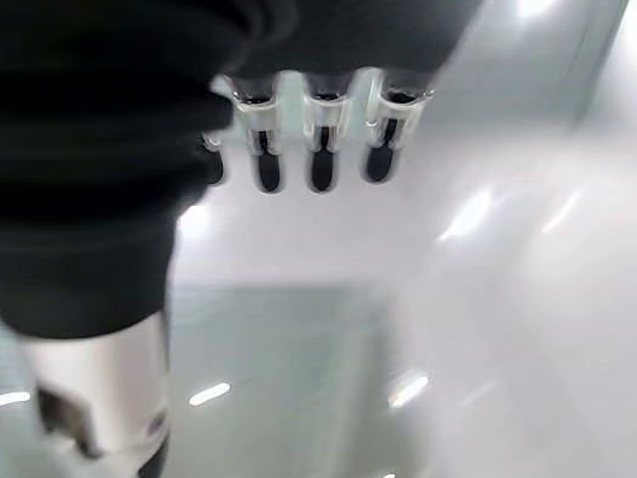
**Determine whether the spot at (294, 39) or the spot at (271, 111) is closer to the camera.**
spot at (294, 39)

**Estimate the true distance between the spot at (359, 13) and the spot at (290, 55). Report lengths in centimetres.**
1.7

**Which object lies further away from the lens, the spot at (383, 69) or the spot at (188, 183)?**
spot at (383, 69)

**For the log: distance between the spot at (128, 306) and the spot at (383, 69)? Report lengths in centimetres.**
8.2

